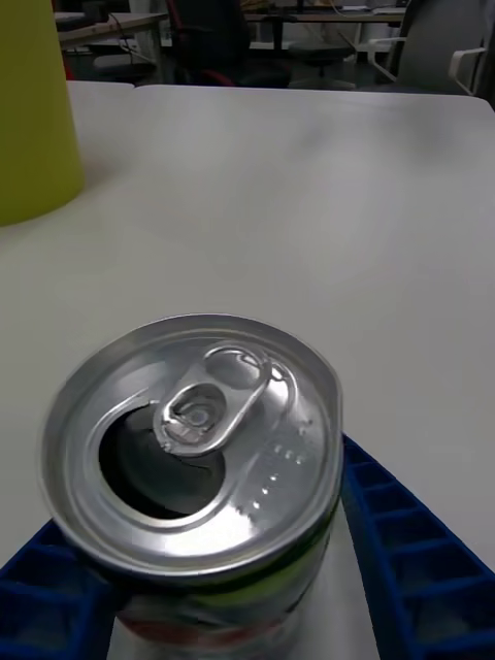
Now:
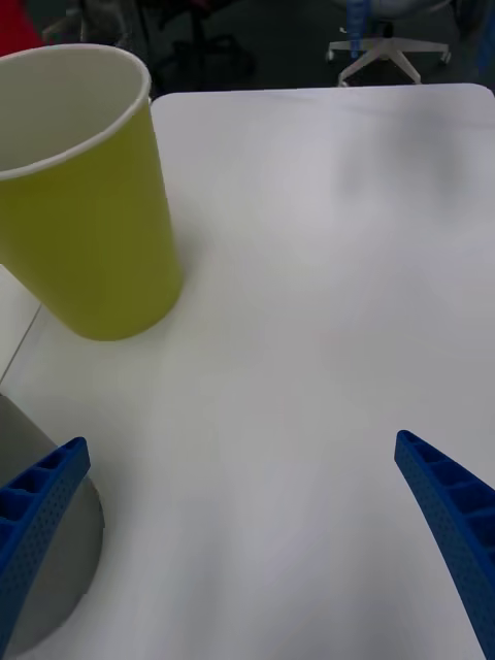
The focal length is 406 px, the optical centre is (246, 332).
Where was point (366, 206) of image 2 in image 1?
[327, 157]
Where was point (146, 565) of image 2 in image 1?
out of view
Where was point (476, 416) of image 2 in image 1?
[433, 350]
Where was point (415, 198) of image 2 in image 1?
[387, 155]
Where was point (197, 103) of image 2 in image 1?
[178, 90]
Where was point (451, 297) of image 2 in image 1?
[415, 230]
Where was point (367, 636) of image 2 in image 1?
out of view
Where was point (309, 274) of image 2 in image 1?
[236, 198]
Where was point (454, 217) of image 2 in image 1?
[431, 170]
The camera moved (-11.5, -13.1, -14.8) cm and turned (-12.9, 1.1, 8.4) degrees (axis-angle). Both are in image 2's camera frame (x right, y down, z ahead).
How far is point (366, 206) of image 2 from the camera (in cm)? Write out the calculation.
Same point in image 1: (327, 157)
Lens distortion: small
Without the rotation = (327, 157) rotated by (12.9, -1.1, -8.4) degrees = (292, 24)
Shift in y = 24 - 206 = -182 px
Pixels from centre = 24 - 332 = -308 px
Depth = (focal length * move down - pixels from centre * move ahead) / shift = (406 * (-13.1) - (-308) * (-14.8)) / (-182) = (-5318.6 - 4558.4) / (-182) = -9877 / (-182) = 54.3 cm
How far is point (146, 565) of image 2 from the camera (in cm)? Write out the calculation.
Same point in image 1: out of view, so can't triangulate
Depth by eye ≈ 32.7 cm
